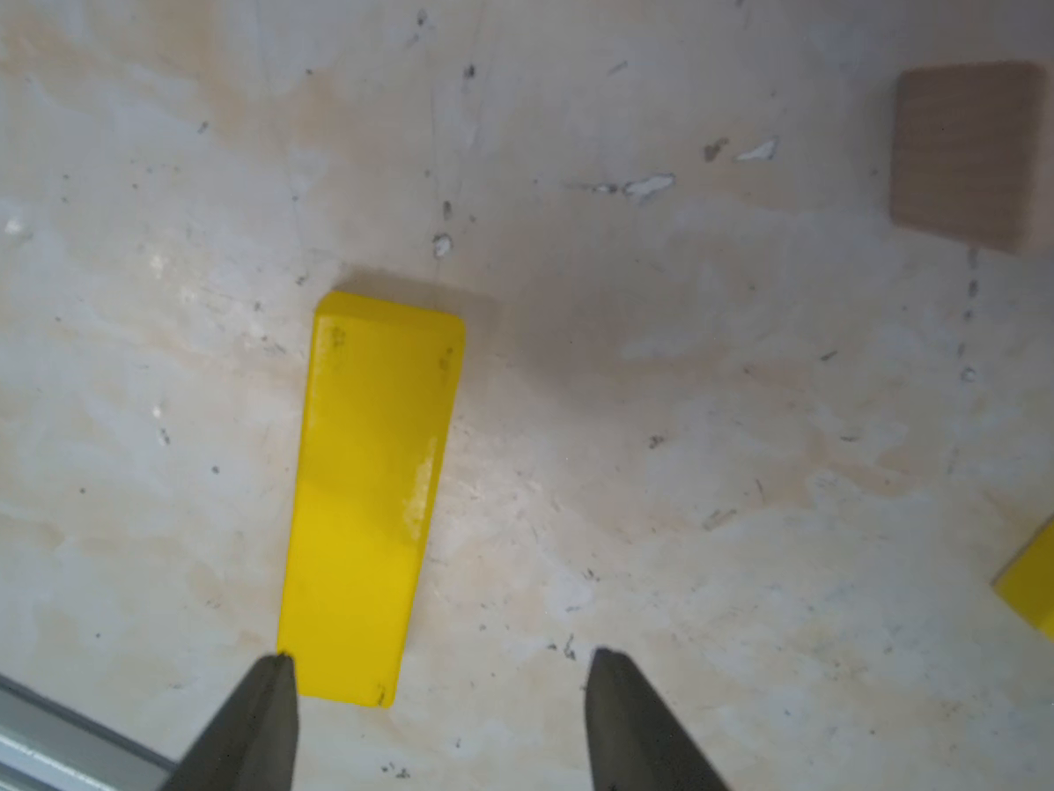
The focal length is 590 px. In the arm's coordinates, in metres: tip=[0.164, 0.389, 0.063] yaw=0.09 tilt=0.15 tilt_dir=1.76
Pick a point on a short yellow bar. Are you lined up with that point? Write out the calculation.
Short yellow bar: pixel (385, 351)
Where the gripper would land: (456, 481)
Error right in the image ≈ -0.014 m
Error up in the image ≈ 0.035 m
Image right, in the arm's axes = (cos(yaw), sin(yaw)) = (cos(0.09), sin(0.09)) = (0.996, 0.090)
Image up, in the arm's axes = (-sin(yaw), cos(yaw)) = (-0.090, 0.996)
Move = error right * image right + error up * image up = -0.014 * (0.996, 0.090) + 0.035 * (-0.090, 0.996) = (-0.017, 0.034) m
New position = tip + move = (0.164, 0.389) + (-0.017, 0.034) = (0.147, 0.423) m
Distance to move = sqrt((-0.017)^2 + 0.034^2) = 0.038 m
Lined up (within 0.02 m)? 0.038 >= 0.02, so no
